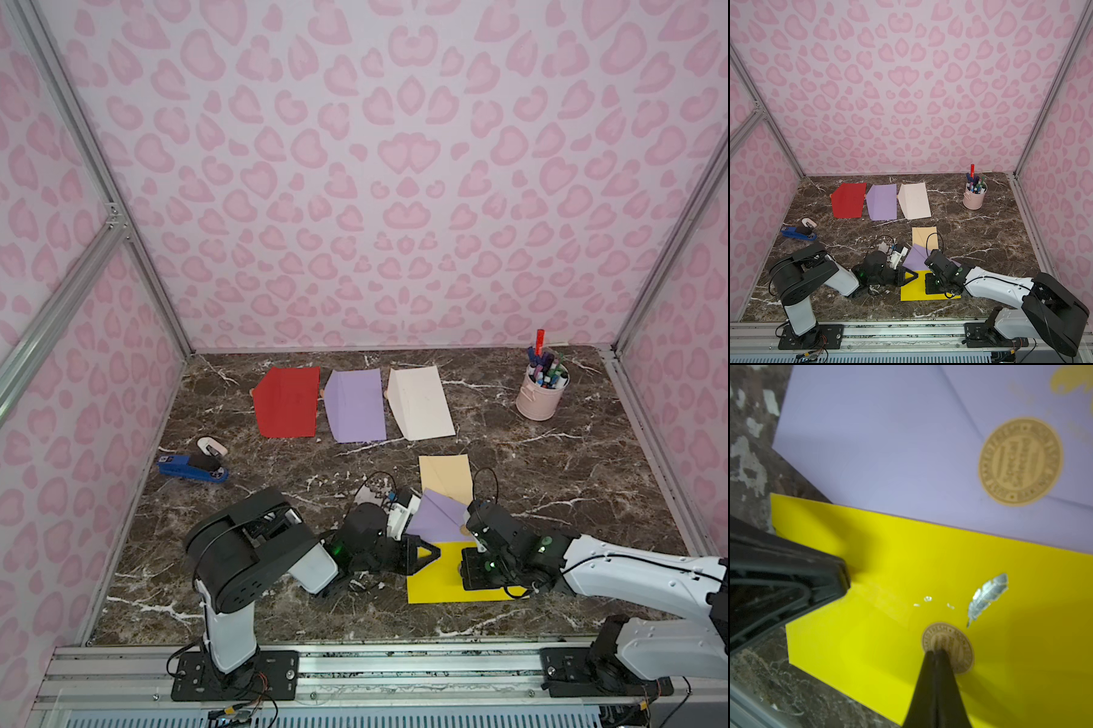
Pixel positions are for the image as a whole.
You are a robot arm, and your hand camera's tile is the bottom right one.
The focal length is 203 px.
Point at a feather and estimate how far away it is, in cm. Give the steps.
Location: (987, 596)
Edges: (968, 613), (1007, 575)
Size in pixels = sqrt((1007 - 968)**2 + (613 - 575)**2) = 54 px
Physical size ~ 2.2 cm
Depth = focal length * physical size / size in pixels = 203 * 2.2 / 54 = 8.3 cm
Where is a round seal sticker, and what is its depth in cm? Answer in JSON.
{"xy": [961, 641], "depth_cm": 9.0}
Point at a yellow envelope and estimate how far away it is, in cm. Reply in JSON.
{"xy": [1054, 631], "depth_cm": 7.8}
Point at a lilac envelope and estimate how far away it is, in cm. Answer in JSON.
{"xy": [881, 444], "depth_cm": 8.6}
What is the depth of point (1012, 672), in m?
0.086
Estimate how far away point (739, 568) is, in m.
0.068
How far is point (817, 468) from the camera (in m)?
0.103
